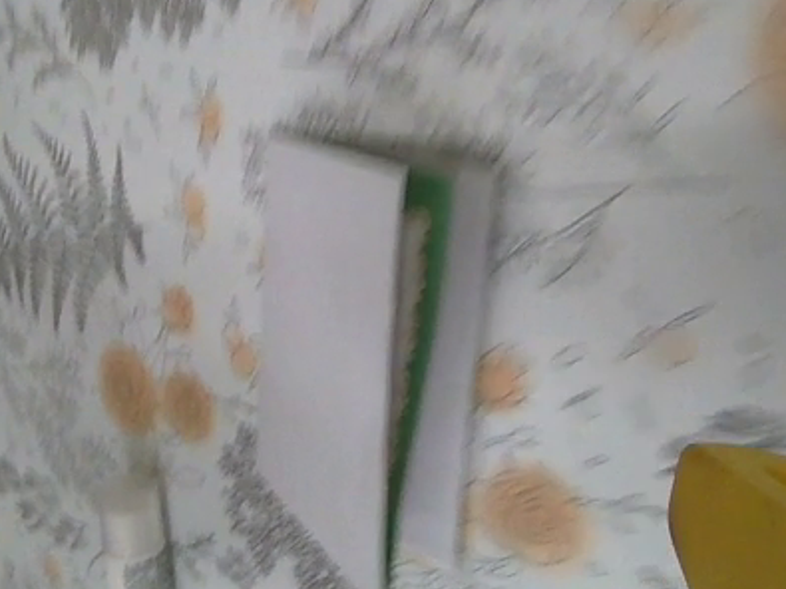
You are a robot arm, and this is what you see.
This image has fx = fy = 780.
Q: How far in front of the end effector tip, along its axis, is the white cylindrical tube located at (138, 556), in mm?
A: 152 mm
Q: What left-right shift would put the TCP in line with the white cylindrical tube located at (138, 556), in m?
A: Left by 0.07 m
